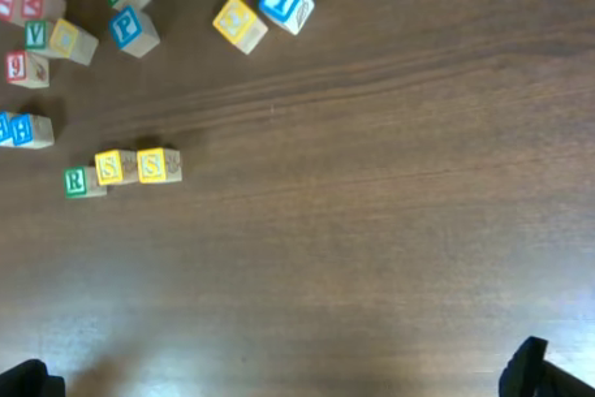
Teleop here, how wide is the yellow-faced wooden cube located at (x=158, y=160) so I can set the jaws, in m?
Roughly 0.042 metres.

Looking at this photo, what's the depth of the yellow-faced wooden cube located at (x=158, y=160), in m?
Estimated at 0.404 metres.

